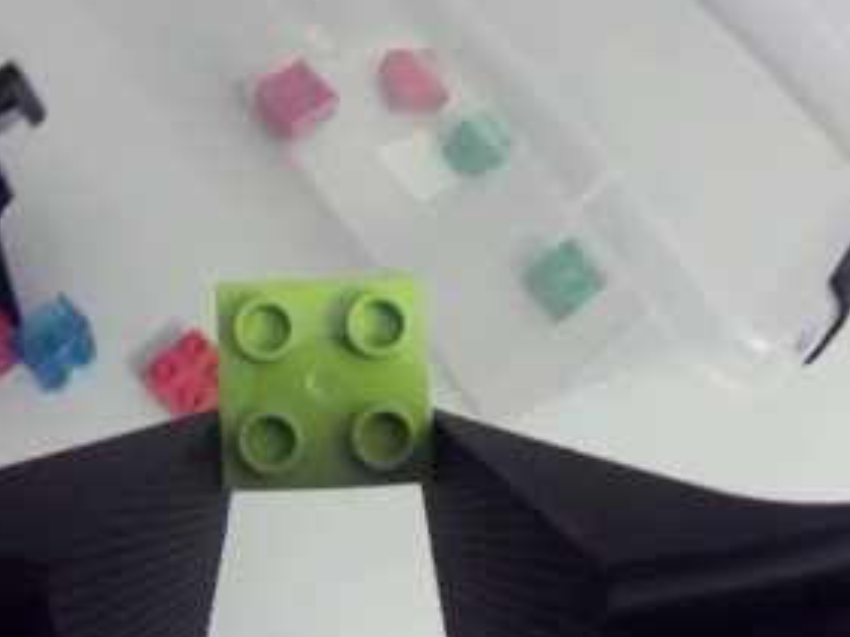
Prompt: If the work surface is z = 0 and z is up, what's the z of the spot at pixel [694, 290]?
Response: 175 mm.

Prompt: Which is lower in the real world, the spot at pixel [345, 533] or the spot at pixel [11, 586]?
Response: The spot at pixel [345, 533].

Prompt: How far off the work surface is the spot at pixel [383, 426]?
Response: 198 mm.

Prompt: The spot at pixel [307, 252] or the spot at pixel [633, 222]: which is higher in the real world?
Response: The spot at pixel [633, 222].

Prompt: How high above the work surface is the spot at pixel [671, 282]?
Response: 171 mm.

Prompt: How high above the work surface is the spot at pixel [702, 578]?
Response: 253 mm.

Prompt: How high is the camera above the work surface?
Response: 291 mm.

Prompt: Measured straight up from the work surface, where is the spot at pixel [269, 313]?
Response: 200 mm.

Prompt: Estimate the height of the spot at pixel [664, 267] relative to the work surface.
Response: 172 mm.

